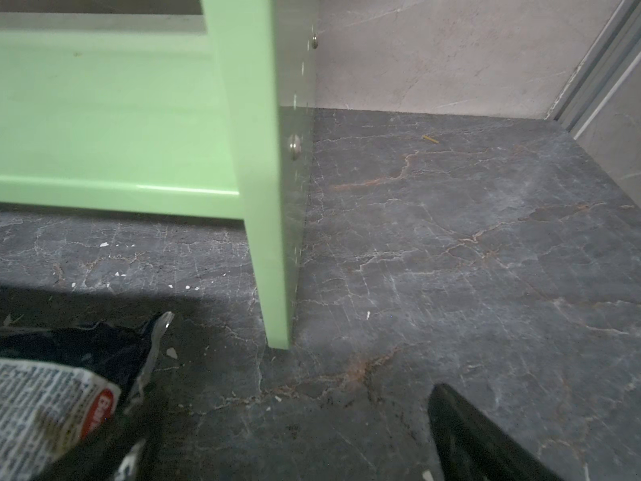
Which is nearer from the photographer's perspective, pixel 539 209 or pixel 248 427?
pixel 248 427

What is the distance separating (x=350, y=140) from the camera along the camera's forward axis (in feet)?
1.11

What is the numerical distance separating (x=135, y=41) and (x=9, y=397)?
0.645 ft

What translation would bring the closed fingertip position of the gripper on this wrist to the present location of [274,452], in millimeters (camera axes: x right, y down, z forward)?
(-16, 56, 49)

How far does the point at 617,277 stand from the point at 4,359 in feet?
1.20

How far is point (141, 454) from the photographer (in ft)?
0.25

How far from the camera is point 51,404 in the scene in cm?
7.8

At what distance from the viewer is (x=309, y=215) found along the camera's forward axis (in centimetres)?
25.2

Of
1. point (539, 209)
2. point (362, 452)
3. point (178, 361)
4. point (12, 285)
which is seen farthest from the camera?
point (539, 209)

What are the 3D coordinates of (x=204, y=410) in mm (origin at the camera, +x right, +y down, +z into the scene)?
(-68, 92, 151)

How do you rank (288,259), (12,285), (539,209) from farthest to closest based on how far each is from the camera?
(539,209) > (12,285) > (288,259)

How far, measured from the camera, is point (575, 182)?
303mm

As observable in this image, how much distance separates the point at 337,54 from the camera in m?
0.37

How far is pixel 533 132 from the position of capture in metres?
0.36

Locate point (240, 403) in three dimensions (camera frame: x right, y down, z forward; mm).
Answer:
(-48, 90, 155)

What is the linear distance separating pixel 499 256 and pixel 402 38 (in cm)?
28.7

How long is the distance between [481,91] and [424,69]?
0.09 meters

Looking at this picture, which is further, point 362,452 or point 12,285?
point 12,285

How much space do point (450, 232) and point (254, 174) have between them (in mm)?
221

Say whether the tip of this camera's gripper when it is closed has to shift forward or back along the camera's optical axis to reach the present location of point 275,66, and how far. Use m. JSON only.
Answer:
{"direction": "back", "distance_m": 0.038}

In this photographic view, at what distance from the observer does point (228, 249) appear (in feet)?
0.73

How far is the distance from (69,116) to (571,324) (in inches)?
12.40

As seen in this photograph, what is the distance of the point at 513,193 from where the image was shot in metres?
0.29

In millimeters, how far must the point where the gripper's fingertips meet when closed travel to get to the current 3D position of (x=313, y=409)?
75

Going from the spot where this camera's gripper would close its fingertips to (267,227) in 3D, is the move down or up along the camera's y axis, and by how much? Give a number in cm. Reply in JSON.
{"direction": "up", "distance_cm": 5.4}

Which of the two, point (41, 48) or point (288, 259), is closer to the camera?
point (288, 259)

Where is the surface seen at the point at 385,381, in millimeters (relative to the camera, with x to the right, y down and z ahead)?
(39, 81, 169)
